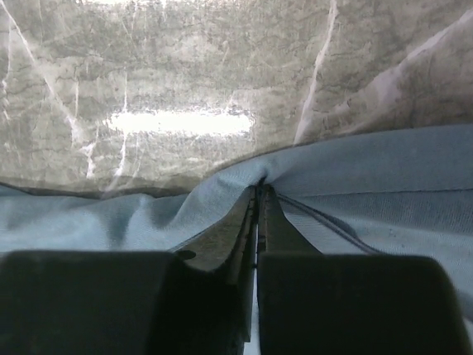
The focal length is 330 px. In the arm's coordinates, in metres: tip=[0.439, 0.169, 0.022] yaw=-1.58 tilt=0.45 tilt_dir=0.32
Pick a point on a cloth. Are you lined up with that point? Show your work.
Cloth: at (438, 193)
Going straight down, the gripper lands at: (262, 188)
Gap right in the picture ≈ 0.076 m
Gap up in the picture ≈ 0.010 m
Picture right, in the arm's axes = (cos(yaw), sin(yaw)) = (cos(-1.58), sin(-1.58)) = (-0.009, -1.000)
Picture up, in the arm's axes = (-sin(yaw), cos(yaw)) = (1.000, -0.009)
Move = gap right · picture right + gap up · picture up = 0.076 · (-0.009, -1.000) + 0.010 · (1.000, -0.009) = (0.009, -0.076) m
Target = tip + move = (0.439, 0.169) + (0.009, -0.076) = (0.448, 0.093) m
Length of the move = √(0.009² + (-0.076)²) = 0.077 m
Lined up (within 0.02 m)? 0.077 ≥ 0.02, so no
